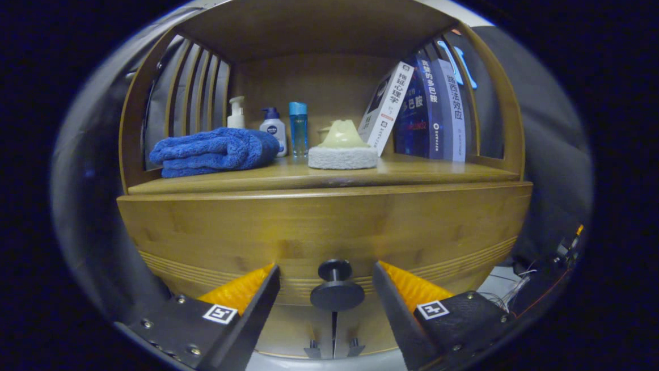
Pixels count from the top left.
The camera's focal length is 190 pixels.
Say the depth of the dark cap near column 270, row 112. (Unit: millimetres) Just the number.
396
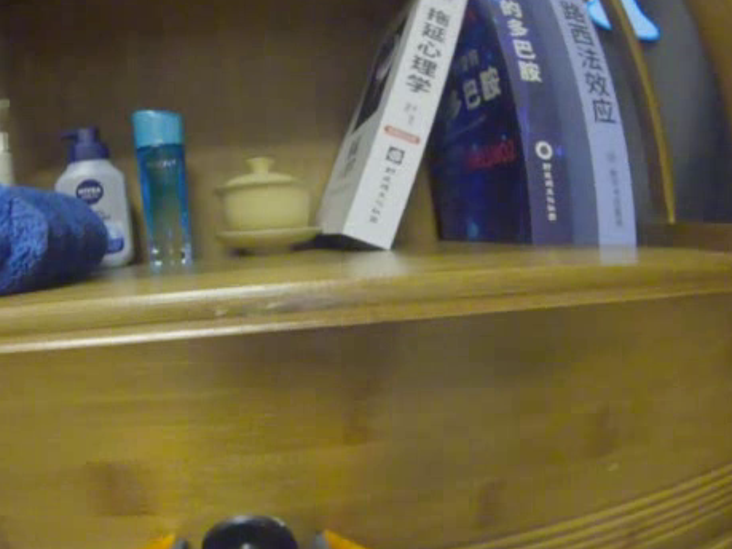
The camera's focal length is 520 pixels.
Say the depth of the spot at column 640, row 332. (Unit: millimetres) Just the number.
157
